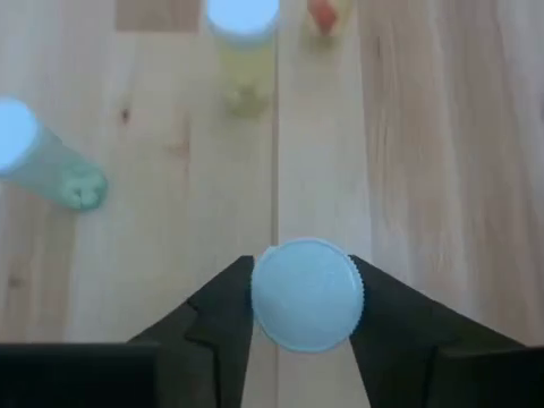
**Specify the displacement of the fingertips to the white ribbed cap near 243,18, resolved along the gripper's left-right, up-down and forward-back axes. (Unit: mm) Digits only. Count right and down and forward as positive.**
-18, -72, 50

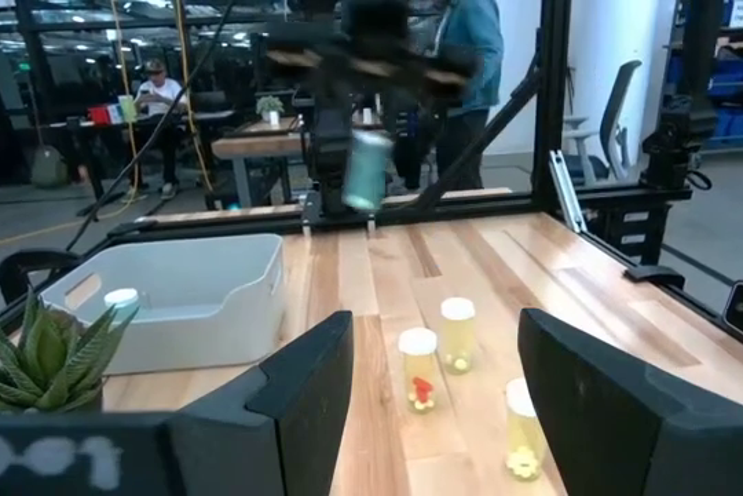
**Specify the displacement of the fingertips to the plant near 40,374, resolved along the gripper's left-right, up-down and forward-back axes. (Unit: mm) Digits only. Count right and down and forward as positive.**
-236, 111, 137

